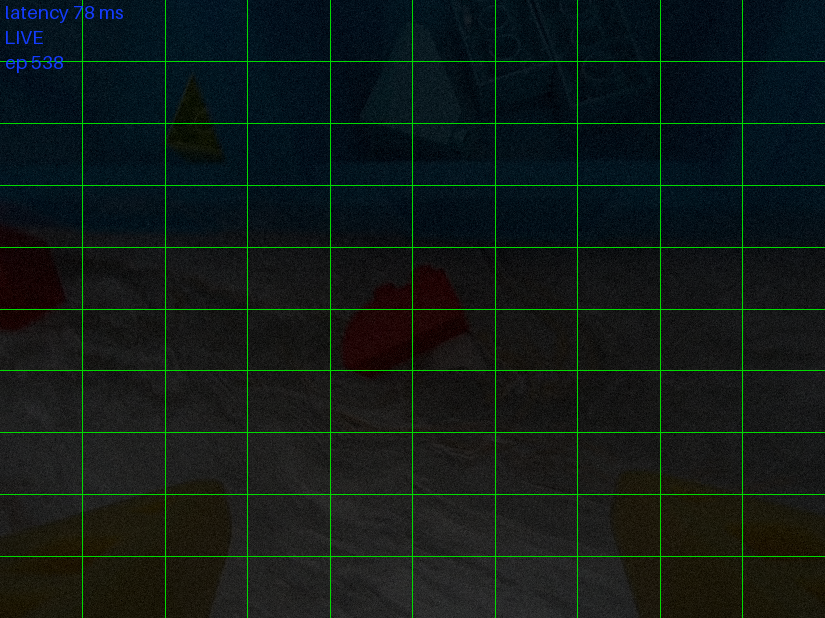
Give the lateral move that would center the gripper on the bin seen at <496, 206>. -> Right 27 mm
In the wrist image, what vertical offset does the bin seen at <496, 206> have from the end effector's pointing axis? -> Up 31 mm
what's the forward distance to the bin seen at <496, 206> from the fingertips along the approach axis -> 98 mm
